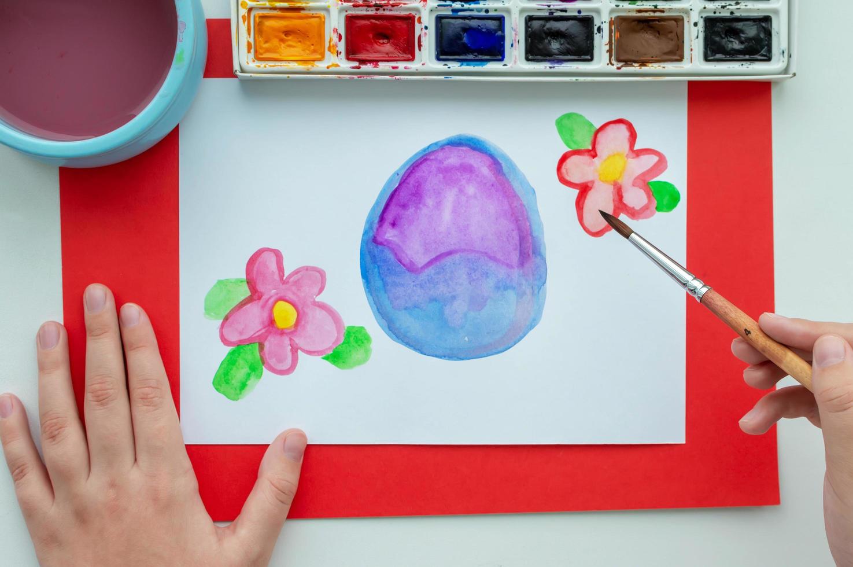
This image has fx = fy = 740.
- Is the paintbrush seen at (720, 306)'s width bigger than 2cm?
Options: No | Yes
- No
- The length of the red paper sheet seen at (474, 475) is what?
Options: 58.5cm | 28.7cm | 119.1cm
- 28.7cm
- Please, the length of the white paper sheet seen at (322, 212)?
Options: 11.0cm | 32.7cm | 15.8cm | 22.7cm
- 22.7cm
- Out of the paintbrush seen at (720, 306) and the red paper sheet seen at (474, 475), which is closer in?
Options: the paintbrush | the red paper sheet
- the paintbrush
